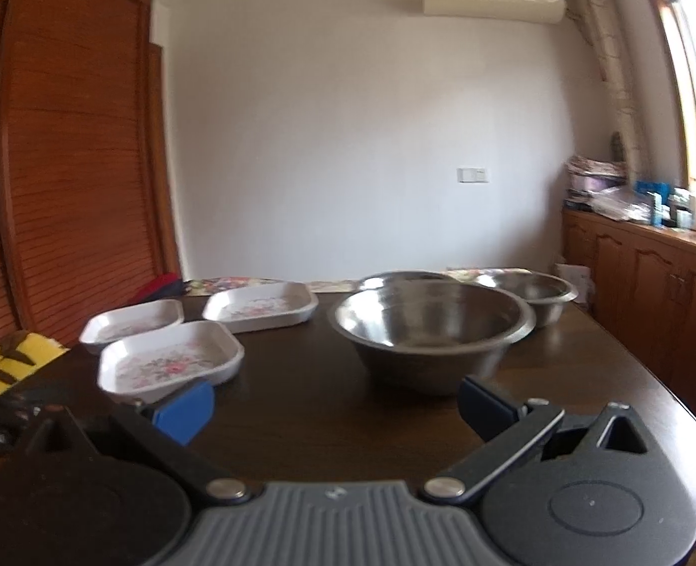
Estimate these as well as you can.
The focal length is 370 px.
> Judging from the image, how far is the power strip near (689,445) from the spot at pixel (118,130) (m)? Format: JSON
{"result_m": null}
> For this image, determine the depth of the spot at pixel (418,224). In m, please. Format: JSON
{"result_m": 2.18}
> Find the depth of the spot at pixel (261,112). In m, please. Format: JSON
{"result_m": 2.11}
